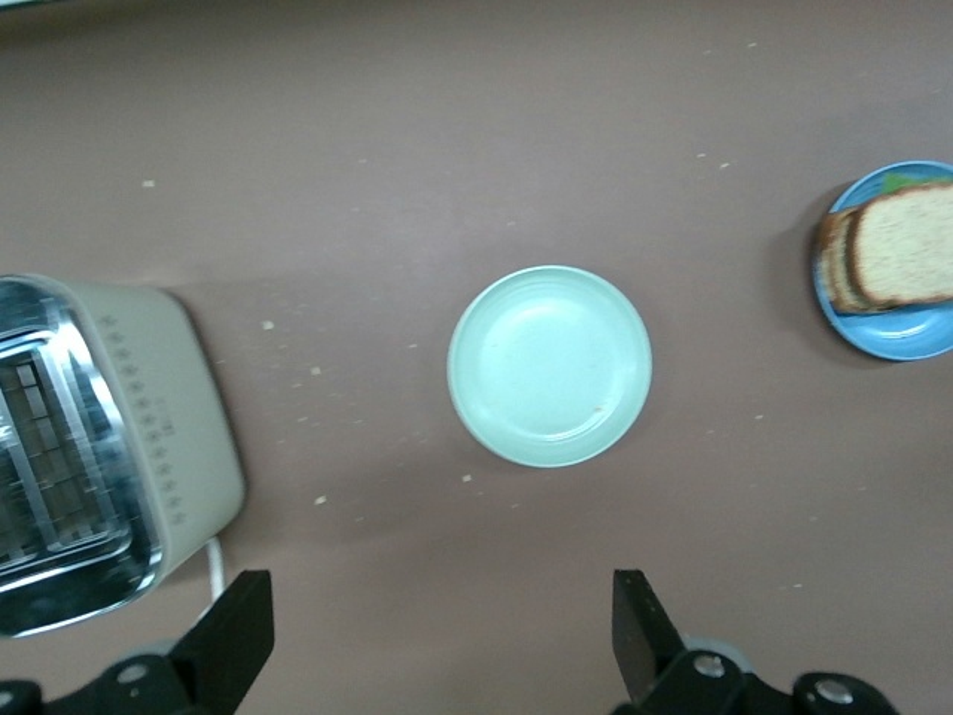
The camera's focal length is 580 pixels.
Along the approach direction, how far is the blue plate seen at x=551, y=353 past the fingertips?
Around 422 mm forward.
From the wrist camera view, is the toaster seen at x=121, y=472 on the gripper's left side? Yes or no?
Yes.
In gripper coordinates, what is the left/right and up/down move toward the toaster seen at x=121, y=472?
It's 242 mm left and 35 mm down in the gripper's frame.
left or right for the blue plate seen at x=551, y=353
Right!
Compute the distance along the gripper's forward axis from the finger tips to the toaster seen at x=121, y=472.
The toaster seen at x=121, y=472 is 234 mm ahead.
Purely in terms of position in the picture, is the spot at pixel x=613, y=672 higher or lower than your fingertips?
In the picture, the spot at pixel x=613, y=672 appears lower than the fingertips.
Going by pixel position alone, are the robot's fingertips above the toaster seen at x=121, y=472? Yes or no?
No.
